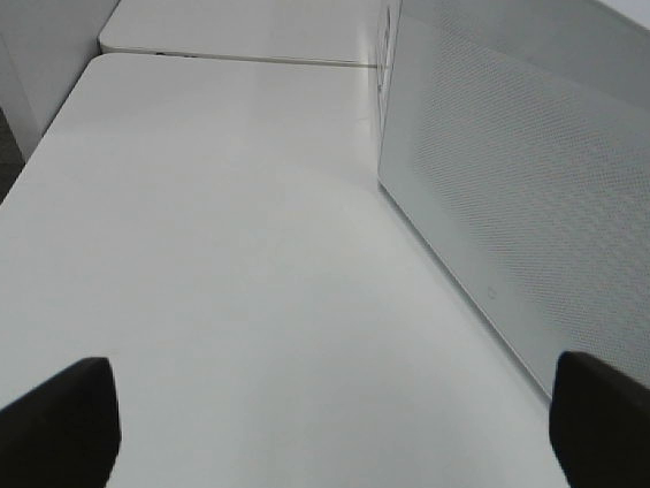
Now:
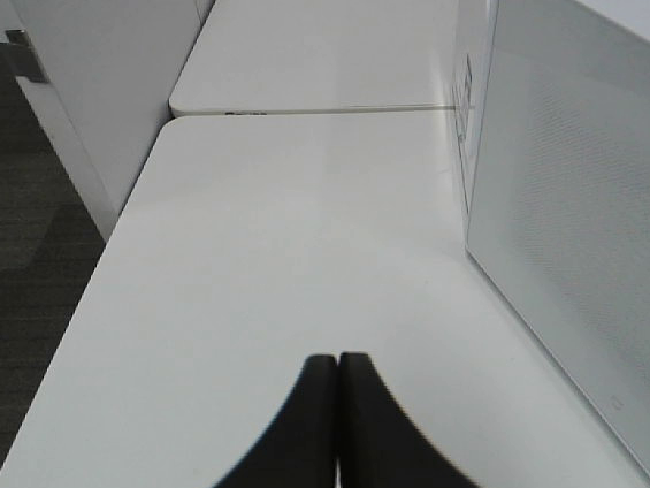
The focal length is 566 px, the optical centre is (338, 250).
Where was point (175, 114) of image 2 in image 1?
[104, 50]
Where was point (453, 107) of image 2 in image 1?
[376, 65]
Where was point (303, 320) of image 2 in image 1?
[224, 234]
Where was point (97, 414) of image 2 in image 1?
[13, 306]
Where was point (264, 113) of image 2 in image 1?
[195, 56]
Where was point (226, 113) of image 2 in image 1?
[156, 53]
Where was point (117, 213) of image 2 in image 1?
[40, 134]
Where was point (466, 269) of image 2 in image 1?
[377, 199]
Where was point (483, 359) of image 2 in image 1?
[387, 270]
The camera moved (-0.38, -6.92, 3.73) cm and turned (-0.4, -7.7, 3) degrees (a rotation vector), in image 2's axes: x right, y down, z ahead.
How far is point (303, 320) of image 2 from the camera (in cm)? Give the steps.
In image 1: (224, 234)
Lens distortion: small
Without the rotation = (224, 234) rotated by (0.4, 7.7, -3) degrees = (301, 234)
Disparity in y = 234 − 320 = -86 px
Pixels from centre = 234 − 250 = -16 px
Depth = (focal length × move down − pixels from centre × move ahead) ÷ disparity = (566 × (-6.92) − (-16) × 3.73) ÷ (-86) = (-3916.72 − (-59.68)) ÷ (-86) = -3857.04 ÷ (-86) = 44.8 cm
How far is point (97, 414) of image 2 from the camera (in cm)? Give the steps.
In image 1: (13, 306)
Lens distortion: small
Without the rotation = (13, 306) rotated by (0.4, 7.7, -3) degrees = (111, 313)
Disparity in y = 313 − 414 = -101 px
Pixels from centre = 313 − 250 = 63 px
Depth = (focal length × move down − pixels from centre × move ahead) ÷ disparity = (566 × (-6.92) − 63 × 3.73) ÷ (-101) = (-3916.72 − 234.99) ÷ (-101) = -4151.71 ÷ (-101) = 41.1 cm
